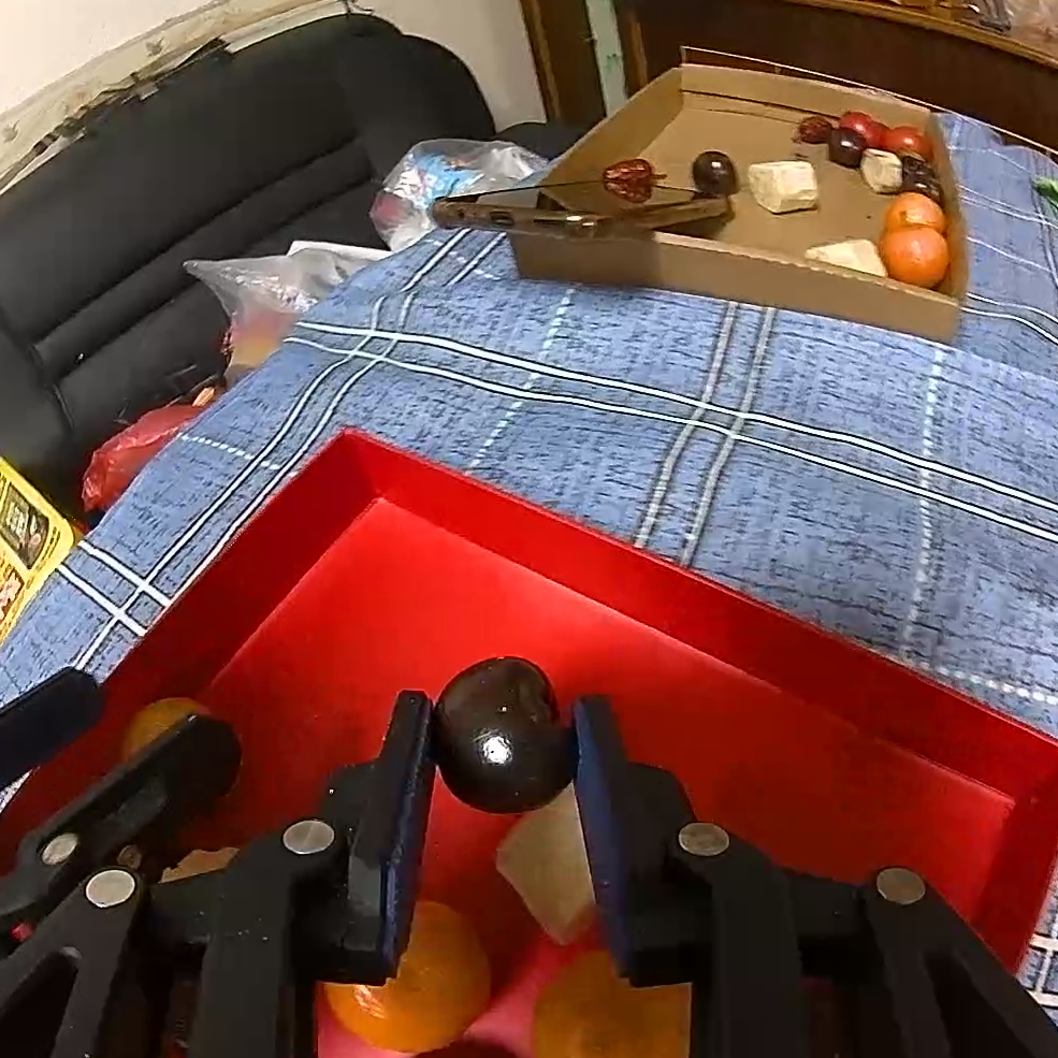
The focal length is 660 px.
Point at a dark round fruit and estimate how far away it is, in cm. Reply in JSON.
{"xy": [503, 747], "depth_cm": 10.7}
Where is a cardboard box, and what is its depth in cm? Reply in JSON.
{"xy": [748, 257], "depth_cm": 22.8}
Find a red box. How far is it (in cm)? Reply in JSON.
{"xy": [383, 571], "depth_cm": 21.2}
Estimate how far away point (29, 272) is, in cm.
72.7
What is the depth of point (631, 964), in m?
0.063
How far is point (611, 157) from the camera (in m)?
0.350
